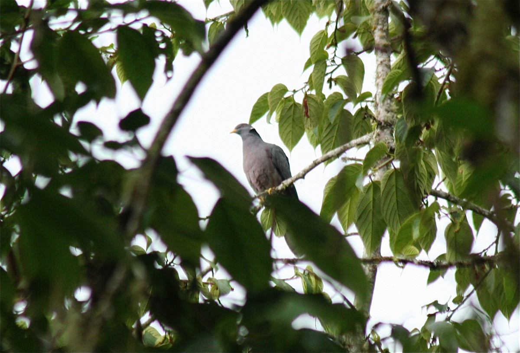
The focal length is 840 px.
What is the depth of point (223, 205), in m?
1.31
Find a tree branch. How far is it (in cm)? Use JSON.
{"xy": [414, 261], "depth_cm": 244.3}
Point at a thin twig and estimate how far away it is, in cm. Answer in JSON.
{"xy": [473, 208], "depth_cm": 237.4}
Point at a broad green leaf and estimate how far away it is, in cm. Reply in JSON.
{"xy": [322, 244], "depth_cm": 126.9}
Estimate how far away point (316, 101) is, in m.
2.97
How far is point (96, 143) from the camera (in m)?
1.43
